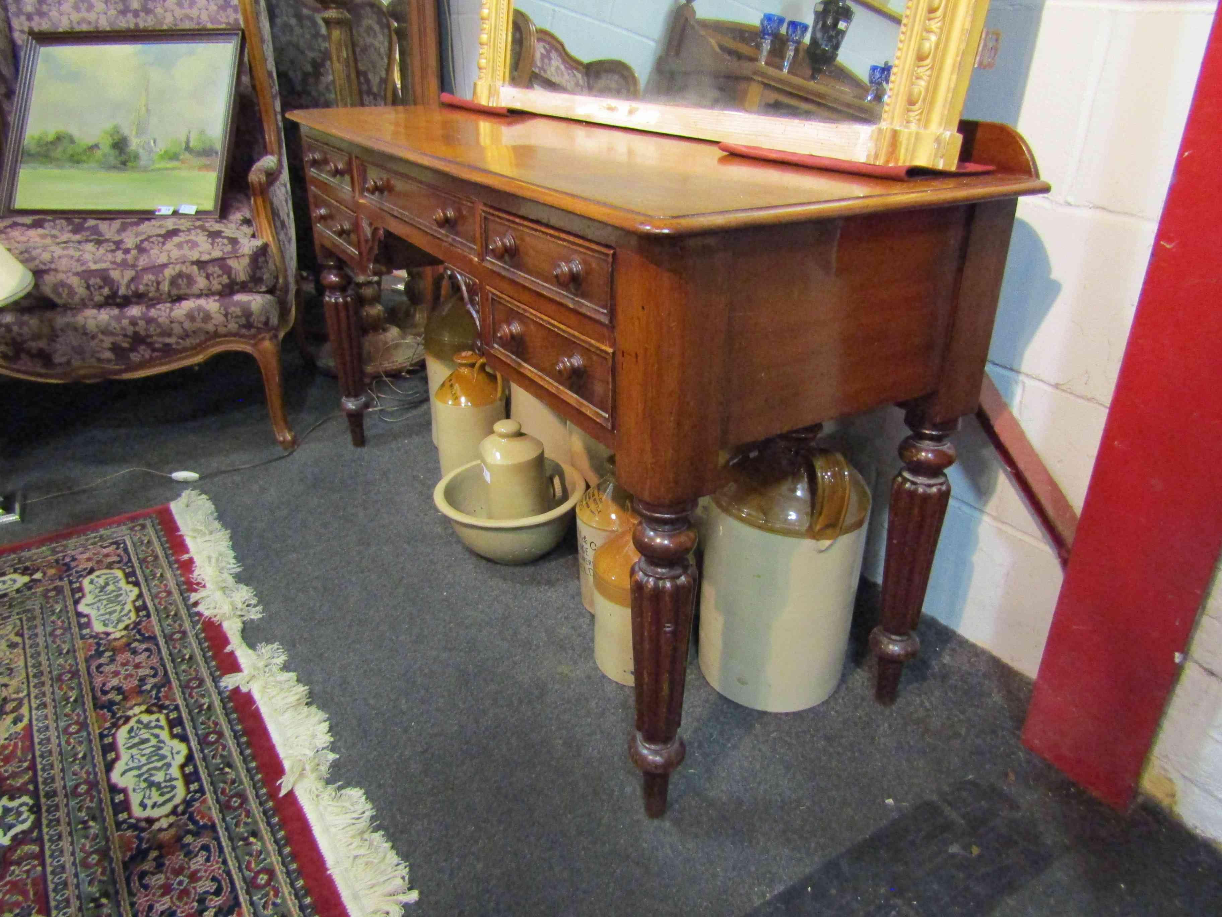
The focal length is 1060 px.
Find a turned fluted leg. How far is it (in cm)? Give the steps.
Position in the image: (660, 639)
Edge pixels: (655, 816), (665, 505)
Size in the image = √((665 − 655)² + (816 − 505)²) = 311 px
True size ≈ 42.3 cm
Distance from the camera = focal length × true size / size in the image = 1060 × 42.3 / 311 = 144.2 cm
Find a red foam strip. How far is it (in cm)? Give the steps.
Position in the image: (850, 165)
Edge pixels: (718, 148), (991, 170)
Size in the image = √((991 − 718)² + (170 − 148)²) = 274 px
True size ≈ 37.7 cm
Distance from the camera = focal length × true size / size in the image = 1060 × 37.7 / 274 = 145.8 cm
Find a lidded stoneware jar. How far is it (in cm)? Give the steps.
Position in the image: (782, 572)
Edge pixels: (763, 709), (802, 430)
Size in the image = √((802 − 763)² + (709 − 430)²) = 282 px
True size ≈ 45.2 cm
Distance from the camera = focal length × true size / size in the image = 1060 × 45.2 / 282 = 169.9 cm
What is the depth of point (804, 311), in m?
1.339
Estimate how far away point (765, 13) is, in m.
1.711
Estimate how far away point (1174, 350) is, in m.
1.396
